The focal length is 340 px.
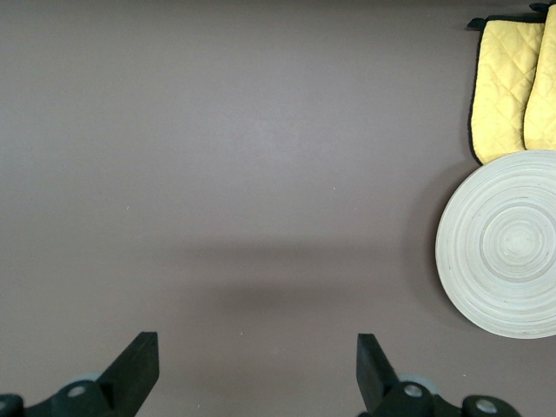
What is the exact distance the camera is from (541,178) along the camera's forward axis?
521 mm

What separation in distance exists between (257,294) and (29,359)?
0.404 metres

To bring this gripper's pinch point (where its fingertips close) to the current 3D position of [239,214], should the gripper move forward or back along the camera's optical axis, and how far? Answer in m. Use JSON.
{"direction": "forward", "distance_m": 0.380}

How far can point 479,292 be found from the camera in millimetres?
543

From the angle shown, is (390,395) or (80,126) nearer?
(390,395)

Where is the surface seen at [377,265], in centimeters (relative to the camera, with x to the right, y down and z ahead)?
(15.9, 8.7, 55.3)

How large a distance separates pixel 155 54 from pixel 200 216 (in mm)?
262

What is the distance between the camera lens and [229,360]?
56.9cm

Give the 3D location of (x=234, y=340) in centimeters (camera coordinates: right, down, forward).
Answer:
(-7.7, 21.7, 56.6)

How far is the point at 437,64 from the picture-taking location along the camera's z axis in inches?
20.47

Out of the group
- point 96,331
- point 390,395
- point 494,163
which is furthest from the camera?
point 96,331

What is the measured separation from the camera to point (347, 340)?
56.6 centimetres

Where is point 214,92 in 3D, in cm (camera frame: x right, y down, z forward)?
(-10.4, -18.7, 52.5)

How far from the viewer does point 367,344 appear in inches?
5.44

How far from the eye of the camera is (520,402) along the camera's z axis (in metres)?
0.577

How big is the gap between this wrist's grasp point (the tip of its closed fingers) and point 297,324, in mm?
420

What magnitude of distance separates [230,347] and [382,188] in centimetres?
36.4

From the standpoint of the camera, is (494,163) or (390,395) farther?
(494,163)

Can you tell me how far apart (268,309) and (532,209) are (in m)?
0.456

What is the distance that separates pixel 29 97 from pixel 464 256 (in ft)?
2.415

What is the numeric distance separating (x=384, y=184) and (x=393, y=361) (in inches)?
11.89

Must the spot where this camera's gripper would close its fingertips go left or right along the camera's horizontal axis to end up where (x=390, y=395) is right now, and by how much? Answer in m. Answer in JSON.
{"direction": "right", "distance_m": 0.044}

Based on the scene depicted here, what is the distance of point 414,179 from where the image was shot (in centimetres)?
53.8

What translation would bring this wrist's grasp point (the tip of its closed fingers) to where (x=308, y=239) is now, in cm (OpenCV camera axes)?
(5.6, -1.8, 38.4)

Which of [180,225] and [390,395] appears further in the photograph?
[180,225]

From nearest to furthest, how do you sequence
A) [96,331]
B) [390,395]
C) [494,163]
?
[390,395] → [494,163] → [96,331]

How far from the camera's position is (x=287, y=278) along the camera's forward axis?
555 mm
